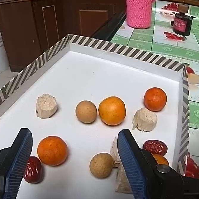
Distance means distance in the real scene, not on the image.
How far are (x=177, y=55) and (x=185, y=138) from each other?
0.263m

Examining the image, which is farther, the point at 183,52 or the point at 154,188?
the point at 183,52

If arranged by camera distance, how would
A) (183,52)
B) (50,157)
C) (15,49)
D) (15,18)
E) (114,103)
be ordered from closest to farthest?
(50,157) < (114,103) < (183,52) < (15,18) < (15,49)

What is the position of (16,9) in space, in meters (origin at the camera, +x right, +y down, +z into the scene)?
(-0.653, -0.725, 1.229)

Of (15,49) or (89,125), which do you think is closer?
(89,125)

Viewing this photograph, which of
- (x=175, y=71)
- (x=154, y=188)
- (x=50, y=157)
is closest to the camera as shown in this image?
(x=154, y=188)

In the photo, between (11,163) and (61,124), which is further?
(61,124)

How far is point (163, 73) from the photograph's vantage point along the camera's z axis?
30.5 cm

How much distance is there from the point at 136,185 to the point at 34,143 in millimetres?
146

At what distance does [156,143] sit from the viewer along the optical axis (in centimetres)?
19.2

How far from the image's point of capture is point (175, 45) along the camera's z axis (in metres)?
0.426

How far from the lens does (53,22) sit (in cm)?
137.0

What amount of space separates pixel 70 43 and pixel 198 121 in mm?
266

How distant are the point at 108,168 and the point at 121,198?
0.034 meters

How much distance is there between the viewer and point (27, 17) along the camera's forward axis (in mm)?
1268

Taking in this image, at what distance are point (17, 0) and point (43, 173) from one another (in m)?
1.428

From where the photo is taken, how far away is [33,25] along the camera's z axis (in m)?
1.307

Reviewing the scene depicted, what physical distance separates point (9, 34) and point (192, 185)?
168.9cm

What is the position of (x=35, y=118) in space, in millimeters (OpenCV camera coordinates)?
(-82, 25, 222)

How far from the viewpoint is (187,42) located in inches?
17.58

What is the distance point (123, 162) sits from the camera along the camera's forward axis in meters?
0.109

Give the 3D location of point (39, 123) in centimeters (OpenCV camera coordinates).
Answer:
(-7.4, 3.0, 21.7)

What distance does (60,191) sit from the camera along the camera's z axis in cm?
15.9
